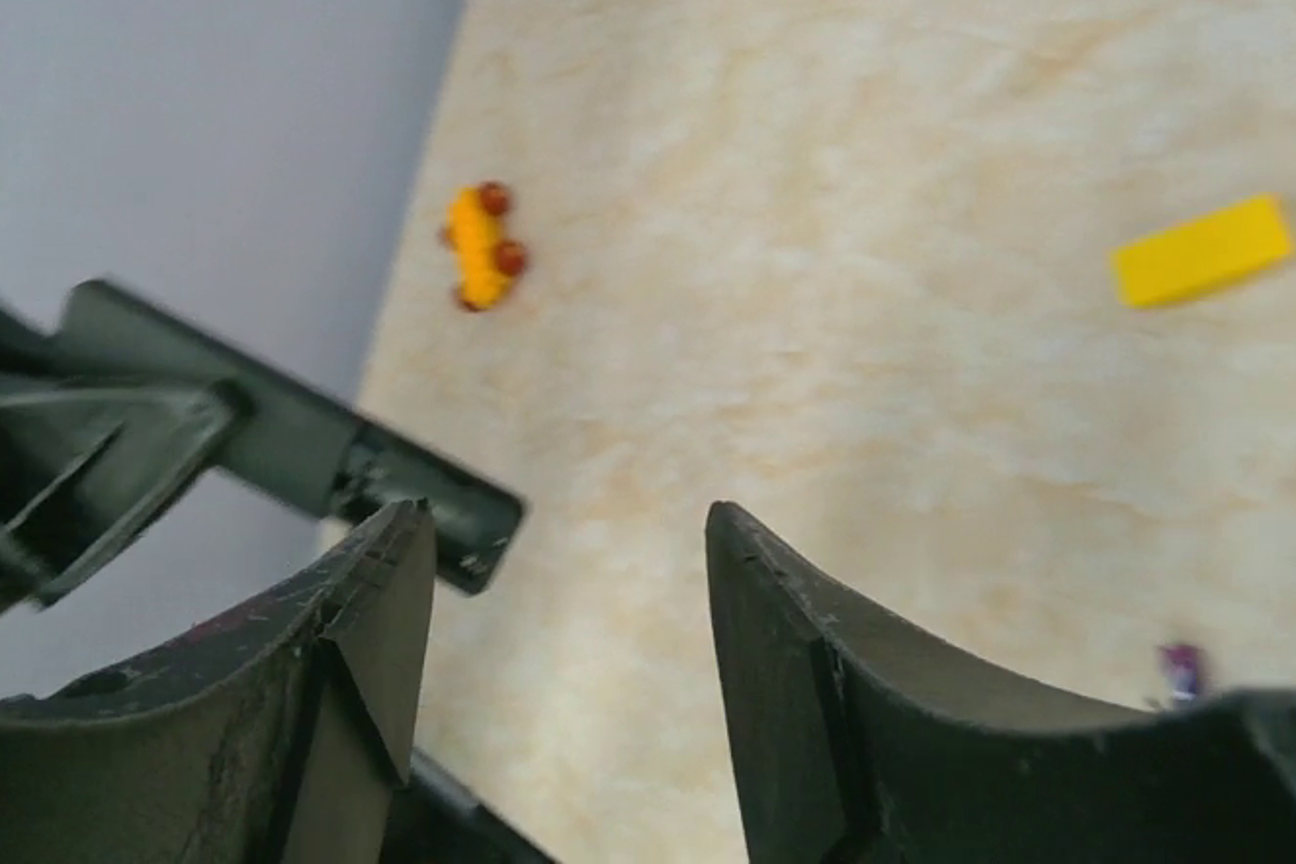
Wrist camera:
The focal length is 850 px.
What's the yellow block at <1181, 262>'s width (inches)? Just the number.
1.0

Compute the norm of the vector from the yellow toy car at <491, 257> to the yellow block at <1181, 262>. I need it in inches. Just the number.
17.0

